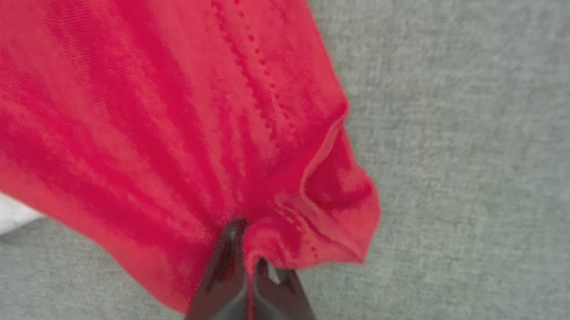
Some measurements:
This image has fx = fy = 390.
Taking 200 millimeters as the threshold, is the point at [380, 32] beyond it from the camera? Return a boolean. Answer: False
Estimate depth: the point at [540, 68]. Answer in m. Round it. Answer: 0.08 meters
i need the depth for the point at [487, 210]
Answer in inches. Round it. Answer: 3 inches
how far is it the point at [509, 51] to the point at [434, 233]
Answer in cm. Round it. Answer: 4 centimeters
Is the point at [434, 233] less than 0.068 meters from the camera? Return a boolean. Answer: False
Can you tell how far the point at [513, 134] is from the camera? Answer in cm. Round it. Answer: 9 centimeters
